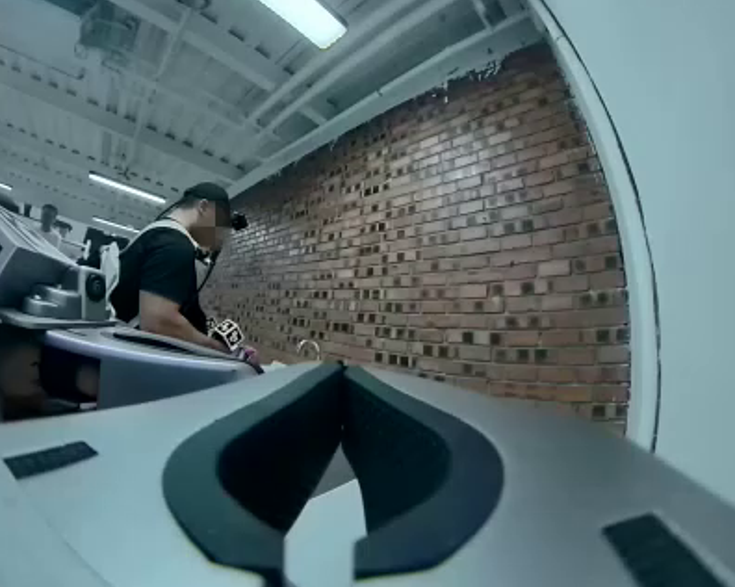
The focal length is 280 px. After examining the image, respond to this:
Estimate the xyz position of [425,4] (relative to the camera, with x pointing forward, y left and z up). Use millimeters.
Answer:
(984, -348, 1495)

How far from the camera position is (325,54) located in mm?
1338

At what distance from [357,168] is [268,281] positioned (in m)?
1.13

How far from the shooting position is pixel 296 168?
227.7 centimetres

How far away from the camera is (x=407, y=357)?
1287 mm

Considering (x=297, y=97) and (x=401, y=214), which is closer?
(x=401, y=214)

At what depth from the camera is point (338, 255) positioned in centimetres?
169.5

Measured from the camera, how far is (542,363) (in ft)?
3.06

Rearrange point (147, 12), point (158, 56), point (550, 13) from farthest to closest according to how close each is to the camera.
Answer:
point (158, 56) → point (147, 12) → point (550, 13)

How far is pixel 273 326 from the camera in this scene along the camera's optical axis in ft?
6.58

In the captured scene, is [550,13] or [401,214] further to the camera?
[401,214]

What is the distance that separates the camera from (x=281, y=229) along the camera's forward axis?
2.20 metres

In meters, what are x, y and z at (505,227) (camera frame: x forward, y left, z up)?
(1.079, -0.576, 0.253)

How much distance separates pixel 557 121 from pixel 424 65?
2.765 feet

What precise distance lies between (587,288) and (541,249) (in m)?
0.22

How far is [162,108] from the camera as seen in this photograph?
83.67 inches

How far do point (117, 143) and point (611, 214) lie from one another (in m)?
4.67

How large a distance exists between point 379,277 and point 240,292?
1573 millimetres

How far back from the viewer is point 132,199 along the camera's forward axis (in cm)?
334.3

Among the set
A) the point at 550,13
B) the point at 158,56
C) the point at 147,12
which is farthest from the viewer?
the point at 158,56

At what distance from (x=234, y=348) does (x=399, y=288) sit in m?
0.79

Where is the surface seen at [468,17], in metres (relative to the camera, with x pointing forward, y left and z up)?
(1.247, -0.726, 1.773)

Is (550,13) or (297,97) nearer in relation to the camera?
(550,13)
